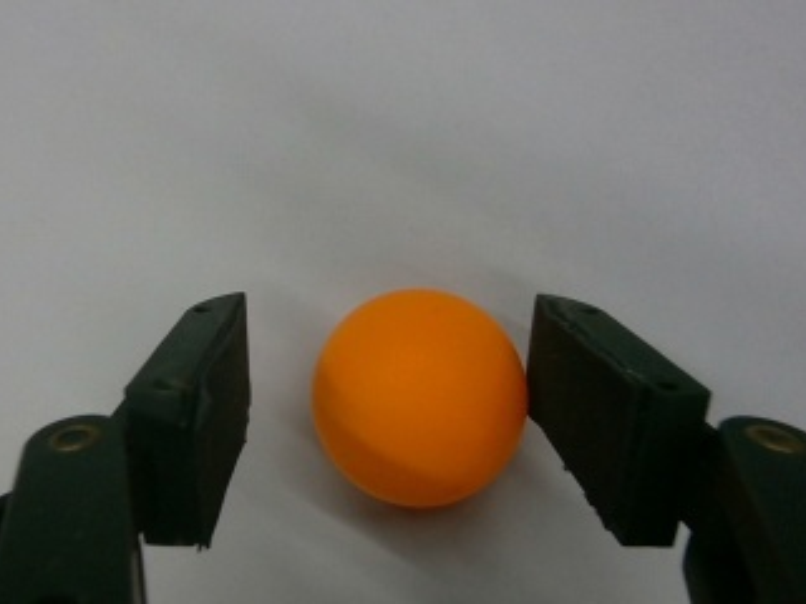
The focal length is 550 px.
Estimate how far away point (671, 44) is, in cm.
14.8
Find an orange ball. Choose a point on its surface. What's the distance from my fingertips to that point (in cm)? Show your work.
Where the fingertips would meet: pixel (387, 333), depth ≈ 11.2 cm
Orange ball: pixel (421, 398), depth ≈ 8.7 cm
Forward = object depth - fingertip depth = 8.7 - 11.2 = -2.5 cm
Right of the fingertips ≈ 0.3 cm
Down from the fingertips ≈ 0.9 cm
Total distance = √(forward² + right² + down²) = √((-2.5)² + 0.3² + 0.9²) = 2.7 cm
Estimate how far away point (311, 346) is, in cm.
12.6
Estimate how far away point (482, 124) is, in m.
0.142
